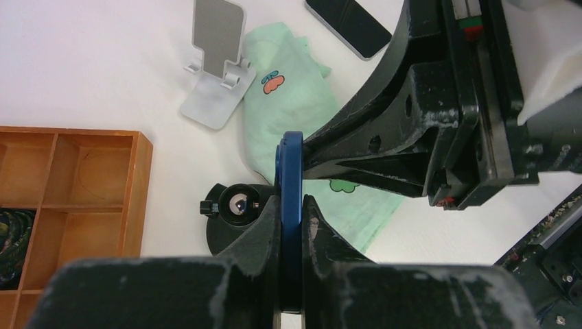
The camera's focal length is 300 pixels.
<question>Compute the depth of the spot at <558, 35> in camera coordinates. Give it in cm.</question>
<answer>6.8 centimetres</answer>
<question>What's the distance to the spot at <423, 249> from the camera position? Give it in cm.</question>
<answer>39.0 centimetres</answer>
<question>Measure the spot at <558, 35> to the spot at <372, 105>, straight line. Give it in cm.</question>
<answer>7.5 centimetres</answer>
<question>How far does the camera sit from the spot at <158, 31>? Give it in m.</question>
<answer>0.437 metres</answer>
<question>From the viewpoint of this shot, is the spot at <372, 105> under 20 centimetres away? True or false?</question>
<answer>True</answer>
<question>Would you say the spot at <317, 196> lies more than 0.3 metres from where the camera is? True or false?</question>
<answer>True</answer>
